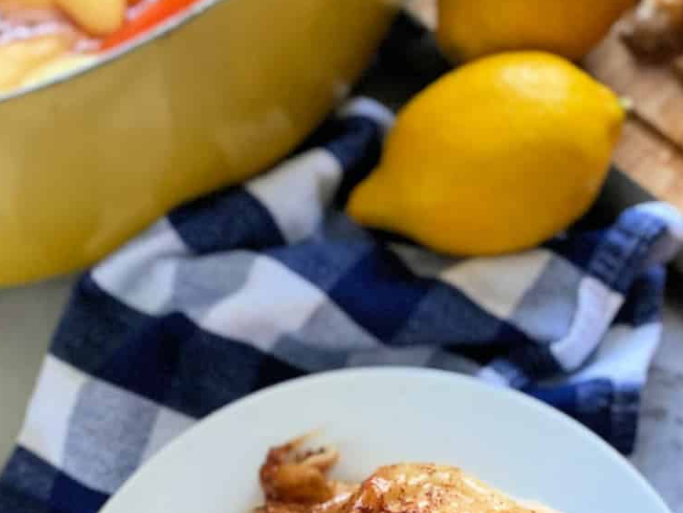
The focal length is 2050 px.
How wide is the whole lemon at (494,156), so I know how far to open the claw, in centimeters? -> Probably around 6 centimeters.
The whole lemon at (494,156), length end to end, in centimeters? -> Around 9 centimeters long.
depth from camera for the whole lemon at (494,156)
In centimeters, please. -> The whole lemon at (494,156) sits about 61 centimeters away.
